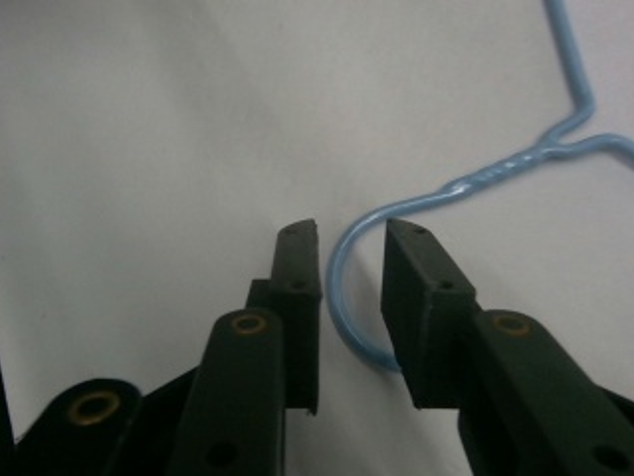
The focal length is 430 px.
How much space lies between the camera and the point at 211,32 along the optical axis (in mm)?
160

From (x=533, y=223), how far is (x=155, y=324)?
0.384 feet

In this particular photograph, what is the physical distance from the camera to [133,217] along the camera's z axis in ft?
0.46

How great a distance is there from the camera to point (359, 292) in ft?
0.41

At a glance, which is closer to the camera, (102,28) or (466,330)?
(466,330)

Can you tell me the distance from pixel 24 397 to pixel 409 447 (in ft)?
0.36

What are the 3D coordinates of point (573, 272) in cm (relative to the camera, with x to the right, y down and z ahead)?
(7.3, 1.0, 12.3)

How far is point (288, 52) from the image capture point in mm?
154

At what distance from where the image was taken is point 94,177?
5.71 inches

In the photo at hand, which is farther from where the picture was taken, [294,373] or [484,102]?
[484,102]

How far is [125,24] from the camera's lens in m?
0.16

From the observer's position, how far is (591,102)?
0.14 meters

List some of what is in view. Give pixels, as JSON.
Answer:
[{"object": "hook wire", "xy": [335, 270]}]

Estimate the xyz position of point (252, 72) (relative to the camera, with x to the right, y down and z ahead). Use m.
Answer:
(-0.023, -0.059, 0.153)

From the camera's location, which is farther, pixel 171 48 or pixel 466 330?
pixel 171 48

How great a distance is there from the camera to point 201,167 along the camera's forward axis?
14.3 centimetres

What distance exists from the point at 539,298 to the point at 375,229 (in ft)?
0.17
